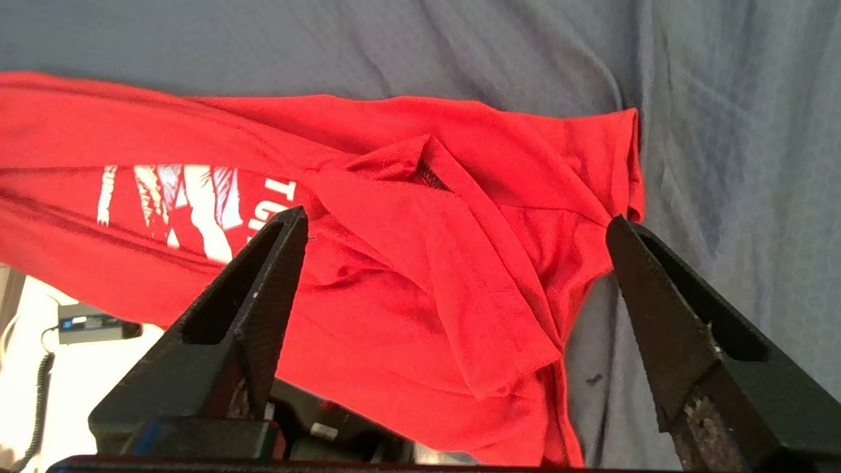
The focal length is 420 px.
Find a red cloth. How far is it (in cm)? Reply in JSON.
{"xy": [462, 194], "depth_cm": 23.3}
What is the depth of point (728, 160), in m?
0.212
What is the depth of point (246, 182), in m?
0.301
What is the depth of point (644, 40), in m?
0.230
